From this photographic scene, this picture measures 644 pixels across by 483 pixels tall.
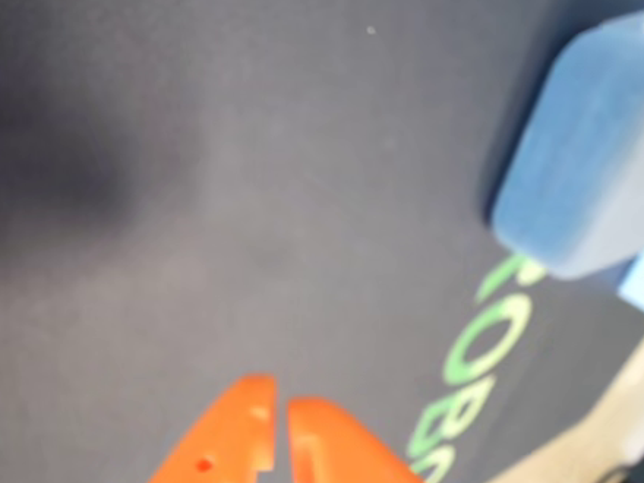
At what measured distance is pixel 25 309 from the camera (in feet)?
0.303

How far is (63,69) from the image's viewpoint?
76 millimetres

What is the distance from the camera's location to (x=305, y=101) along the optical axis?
0.115 meters

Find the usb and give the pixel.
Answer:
(616, 155)

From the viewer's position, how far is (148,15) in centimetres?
8.2

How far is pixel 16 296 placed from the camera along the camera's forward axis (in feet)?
0.294

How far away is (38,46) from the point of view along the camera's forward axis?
72 mm

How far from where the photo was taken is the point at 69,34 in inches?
2.93

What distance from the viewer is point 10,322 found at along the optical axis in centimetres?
9.1
